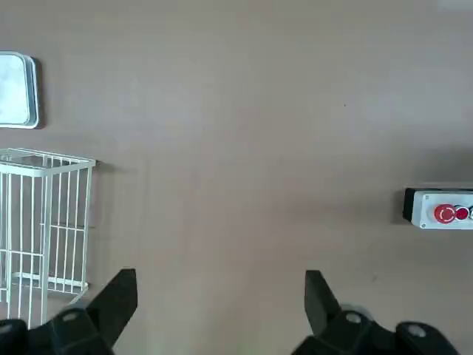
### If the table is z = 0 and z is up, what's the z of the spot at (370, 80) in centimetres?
0.0 cm

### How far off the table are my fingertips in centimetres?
47.1 cm

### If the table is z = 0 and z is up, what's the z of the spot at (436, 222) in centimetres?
7.3 cm

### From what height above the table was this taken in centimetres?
61.7 cm

